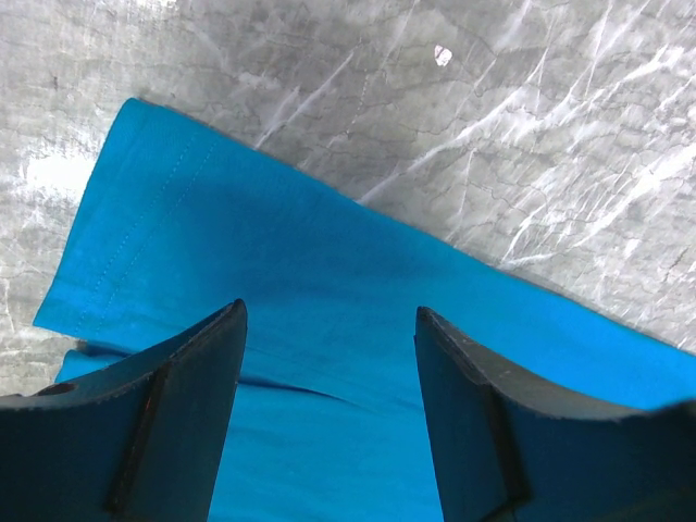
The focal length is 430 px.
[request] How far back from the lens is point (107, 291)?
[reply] 161 millimetres
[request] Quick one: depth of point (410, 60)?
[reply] 151 millimetres
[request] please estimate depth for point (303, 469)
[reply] 235 millimetres
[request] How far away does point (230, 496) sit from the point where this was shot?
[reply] 230 millimetres
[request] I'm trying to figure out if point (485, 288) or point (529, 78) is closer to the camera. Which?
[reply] point (529, 78)
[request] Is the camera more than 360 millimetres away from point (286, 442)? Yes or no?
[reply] no
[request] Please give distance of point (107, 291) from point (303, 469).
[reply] 144 millimetres
